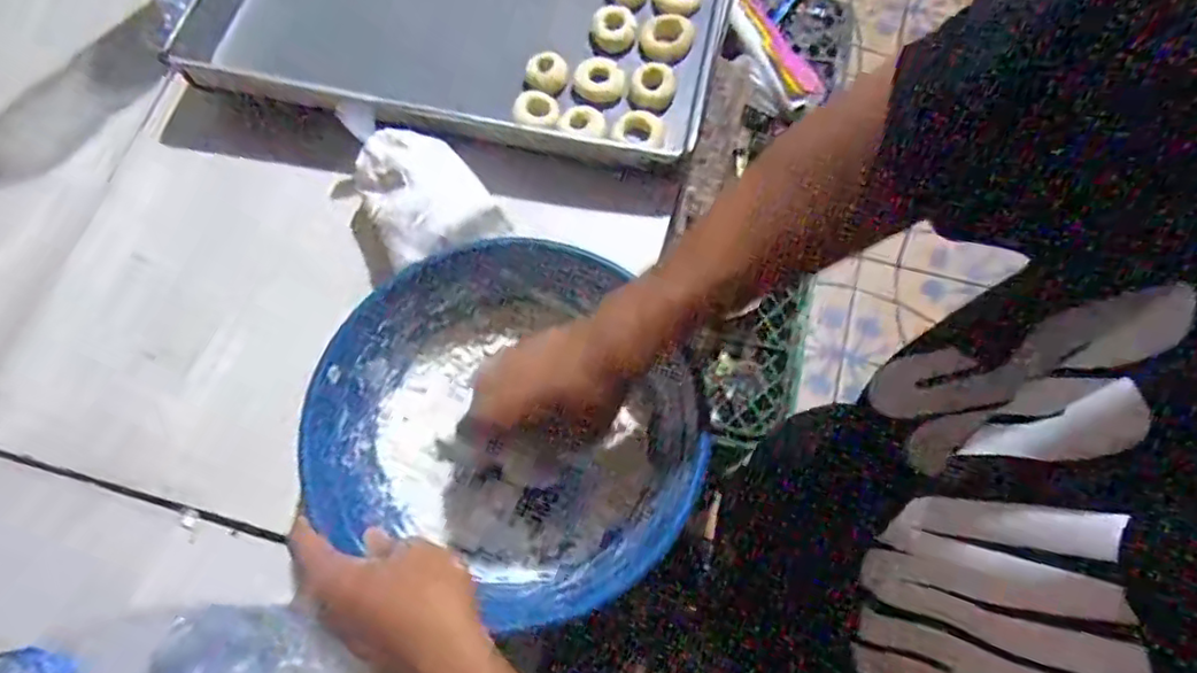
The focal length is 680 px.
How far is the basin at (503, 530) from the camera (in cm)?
48.9
